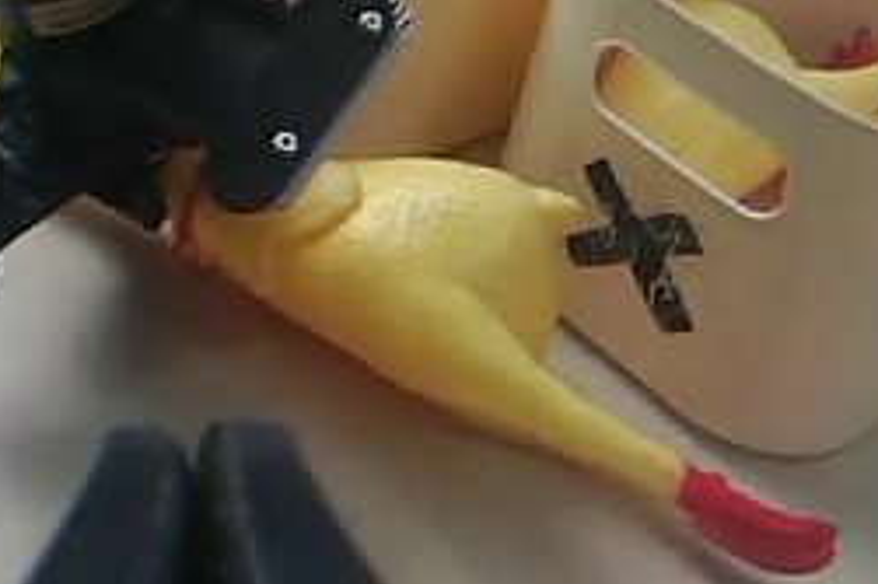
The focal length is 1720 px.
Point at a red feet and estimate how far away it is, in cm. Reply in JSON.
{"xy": [778, 540], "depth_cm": 50.3}
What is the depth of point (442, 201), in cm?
55.1
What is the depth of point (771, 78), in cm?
51.6
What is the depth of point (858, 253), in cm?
52.7
